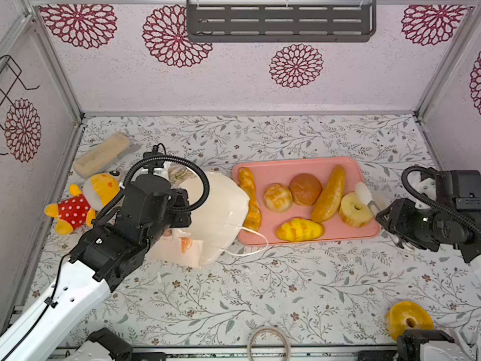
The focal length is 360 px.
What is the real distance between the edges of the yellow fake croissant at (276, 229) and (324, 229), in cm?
12.3
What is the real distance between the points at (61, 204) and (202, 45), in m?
0.594
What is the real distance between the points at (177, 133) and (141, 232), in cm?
67.0
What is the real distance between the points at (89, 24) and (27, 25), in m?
0.158
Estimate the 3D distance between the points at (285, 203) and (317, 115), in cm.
40.4
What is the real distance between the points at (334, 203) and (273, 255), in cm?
21.3
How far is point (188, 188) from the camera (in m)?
0.862
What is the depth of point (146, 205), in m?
0.541
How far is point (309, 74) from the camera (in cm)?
117.7
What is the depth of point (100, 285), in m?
0.493
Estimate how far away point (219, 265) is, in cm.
90.9
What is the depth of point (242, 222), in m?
0.827
